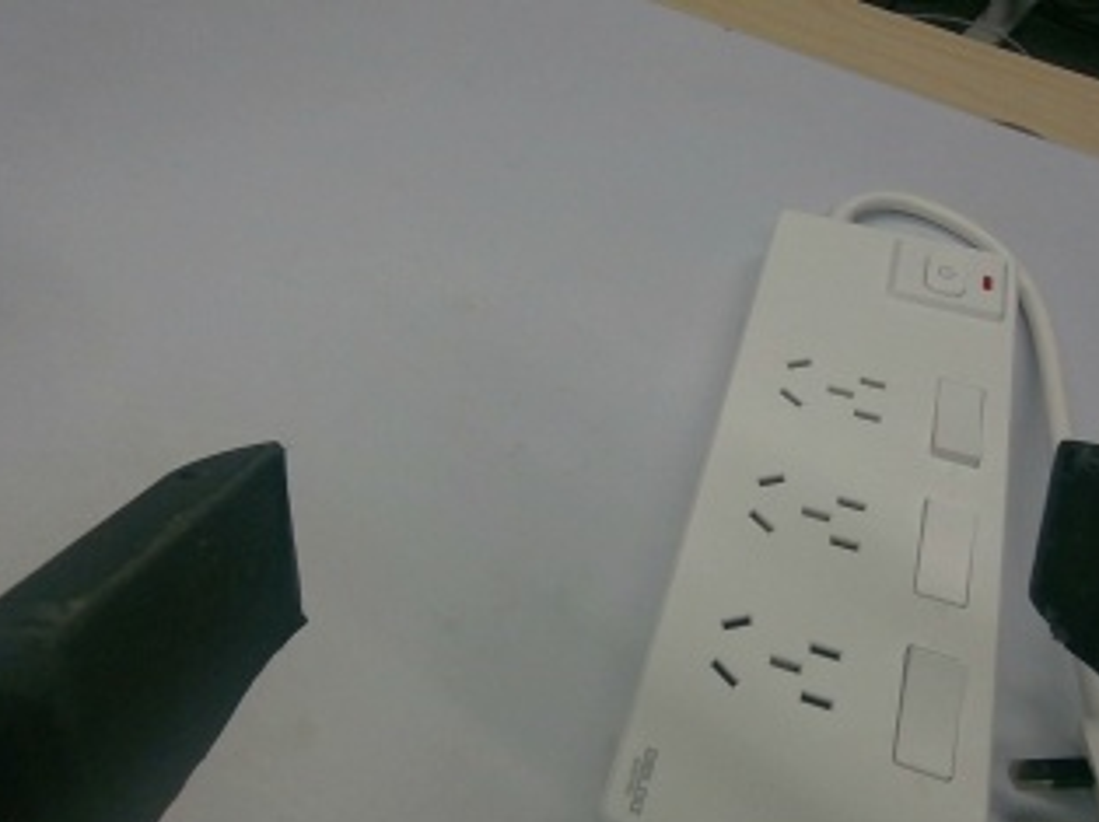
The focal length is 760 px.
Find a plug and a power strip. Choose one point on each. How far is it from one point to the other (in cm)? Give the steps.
Plug: pixel (1058, 778), depth: about 18.9 cm
Power strip: pixel (848, 526), depth: about 21.4 cm
Difference in the image plane: about 7.4 cm
Depth difference = 21.4 - 18.9 = 2.5 cm
Total distance = sqrt(difference in the image plane^2 + depth difference^2) = sqrt(7.4^2 + 2.5^2) = 7.8 cm
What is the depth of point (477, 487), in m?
0.250
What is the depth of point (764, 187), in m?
0.324
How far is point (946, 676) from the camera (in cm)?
19.1
